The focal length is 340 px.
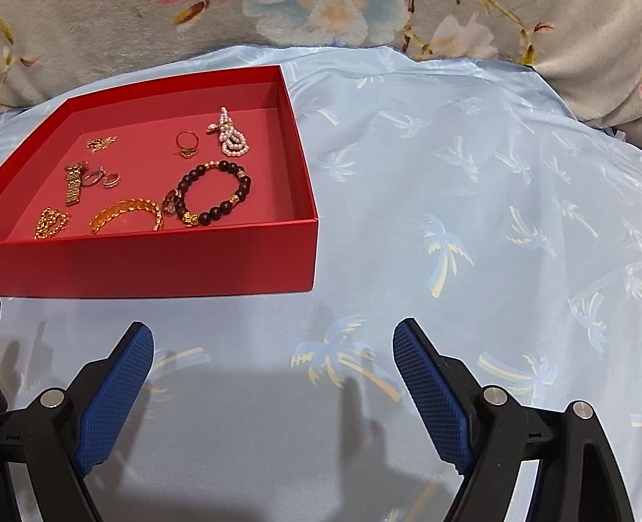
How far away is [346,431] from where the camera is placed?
13.3 centimetres

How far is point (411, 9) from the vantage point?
372mm

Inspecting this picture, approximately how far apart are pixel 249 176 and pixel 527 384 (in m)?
0.230

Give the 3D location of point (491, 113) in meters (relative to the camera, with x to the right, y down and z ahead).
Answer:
(0.194, -0.156, 0.323)

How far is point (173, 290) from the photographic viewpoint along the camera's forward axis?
0.549 ft

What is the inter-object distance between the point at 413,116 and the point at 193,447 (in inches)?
13.10

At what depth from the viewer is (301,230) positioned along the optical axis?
5.92 inches

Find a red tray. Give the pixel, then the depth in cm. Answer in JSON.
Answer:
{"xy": [139, 265], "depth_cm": 15.0}

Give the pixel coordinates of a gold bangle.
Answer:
(123, 206)

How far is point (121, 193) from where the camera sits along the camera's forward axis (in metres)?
0.232

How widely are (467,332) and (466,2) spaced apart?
0.459 metres

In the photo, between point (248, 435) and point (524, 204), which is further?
point (524, 204)

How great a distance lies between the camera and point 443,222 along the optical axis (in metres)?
0.222

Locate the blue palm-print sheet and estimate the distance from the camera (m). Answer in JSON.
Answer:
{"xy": [495, 223], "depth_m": 0.230}

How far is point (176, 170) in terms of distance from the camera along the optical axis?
9.99 inches

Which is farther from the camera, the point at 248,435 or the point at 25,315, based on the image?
the point at 25,315

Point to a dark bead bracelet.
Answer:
[217,193]

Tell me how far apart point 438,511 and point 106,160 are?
1.151ft

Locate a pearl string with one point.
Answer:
(233, 137)

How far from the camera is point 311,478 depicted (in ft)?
0.385

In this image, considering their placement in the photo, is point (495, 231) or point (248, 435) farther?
point (495, 231)

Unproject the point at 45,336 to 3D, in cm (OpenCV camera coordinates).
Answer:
(-15.0, 4.6, 14.3)
